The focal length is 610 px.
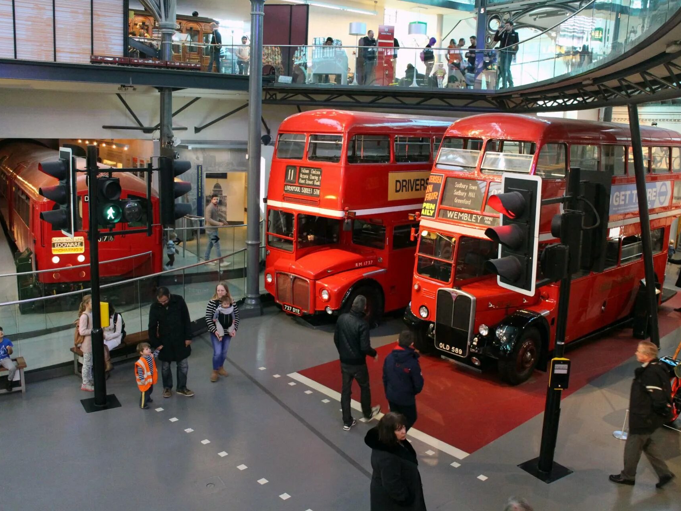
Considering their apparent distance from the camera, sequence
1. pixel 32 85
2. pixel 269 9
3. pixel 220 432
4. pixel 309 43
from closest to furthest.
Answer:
pixel 220 432, pixel 32 85, pixel 269 9, pixel 309 43

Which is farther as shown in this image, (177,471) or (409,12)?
(409,12)

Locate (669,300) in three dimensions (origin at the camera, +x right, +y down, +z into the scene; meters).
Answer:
(8.25, 1.12, 15.34)

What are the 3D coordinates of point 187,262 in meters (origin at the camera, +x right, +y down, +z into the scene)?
(-3.98, 0.18, 16.00)

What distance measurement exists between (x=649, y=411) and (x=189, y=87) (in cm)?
1359

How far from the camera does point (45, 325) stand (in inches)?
388

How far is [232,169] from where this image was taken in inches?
810

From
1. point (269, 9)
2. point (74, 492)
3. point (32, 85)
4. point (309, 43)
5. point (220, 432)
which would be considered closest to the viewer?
point (74, 492)

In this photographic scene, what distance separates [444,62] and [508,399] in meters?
12.0

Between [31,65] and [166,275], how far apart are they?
6733 mm

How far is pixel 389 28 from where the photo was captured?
18.6 metres

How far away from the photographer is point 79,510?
255 inches

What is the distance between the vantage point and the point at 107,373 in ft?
32.1

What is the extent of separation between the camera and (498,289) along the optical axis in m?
10.5

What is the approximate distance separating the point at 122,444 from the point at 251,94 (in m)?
7.86

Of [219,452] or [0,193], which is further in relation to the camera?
[0,193]

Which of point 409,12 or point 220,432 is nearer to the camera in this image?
point 220,432

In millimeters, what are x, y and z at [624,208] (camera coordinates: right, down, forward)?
(5489, -897, 11813)

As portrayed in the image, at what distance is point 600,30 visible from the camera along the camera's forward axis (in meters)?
11.3

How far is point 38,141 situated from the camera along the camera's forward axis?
2778 centimetres

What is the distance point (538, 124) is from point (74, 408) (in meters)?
8.35

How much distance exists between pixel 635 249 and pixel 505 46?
28.5 ft

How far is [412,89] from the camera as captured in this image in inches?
717
